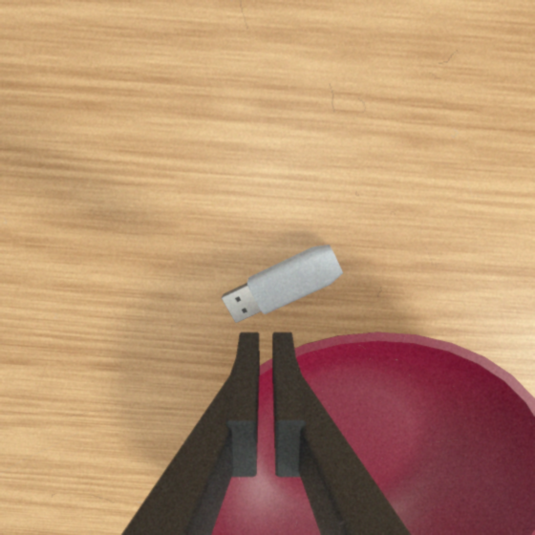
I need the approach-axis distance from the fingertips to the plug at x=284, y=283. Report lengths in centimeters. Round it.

3 centimeters

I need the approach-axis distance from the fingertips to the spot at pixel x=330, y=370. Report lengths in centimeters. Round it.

4 centimeters

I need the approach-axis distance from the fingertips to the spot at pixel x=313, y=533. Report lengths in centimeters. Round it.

3 centimeters

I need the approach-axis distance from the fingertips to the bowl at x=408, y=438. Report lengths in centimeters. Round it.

4 centimeters

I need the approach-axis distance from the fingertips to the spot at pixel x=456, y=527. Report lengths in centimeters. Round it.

2 centimeters

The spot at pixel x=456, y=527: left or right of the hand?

right

